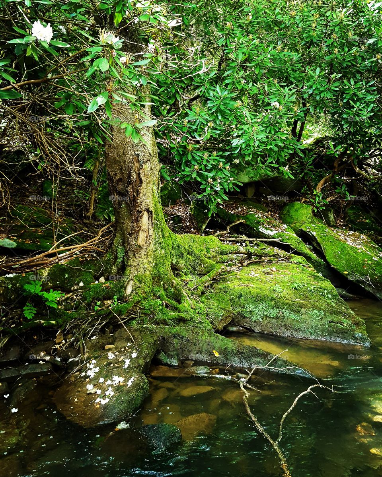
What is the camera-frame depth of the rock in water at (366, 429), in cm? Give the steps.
Opposite edges: (356, 430), (374, 430)
True span across the view ≈ 18.2 cm
Span in the image = 374 − 356 = 18 px
Focal length ≈ 340 px
Distance = focal length × true span ÷ span in the image = 340 × 18.2 ÷ 18 = 343.8 cm
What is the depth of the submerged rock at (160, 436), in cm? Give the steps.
Opposite edges: (140, 434), (181, 434)
True span across the view ≈ 38.5 cm
Span in the image = 181 − 140 = 41 px
Distance = focal length × true span ÷ span in the image = 340 × 38.5 ÷ 41 = 319.3 cm
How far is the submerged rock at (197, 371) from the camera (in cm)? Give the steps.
Opposite edges: (185, 370), (210, 370)
True span across the view ≈ 33.0 cm
Span in the image = 210 − 185 = 25 px
Distance = focal length × true span ÷ span in the image = 340 × 33.0 ÷ 25 = 448.8 cm
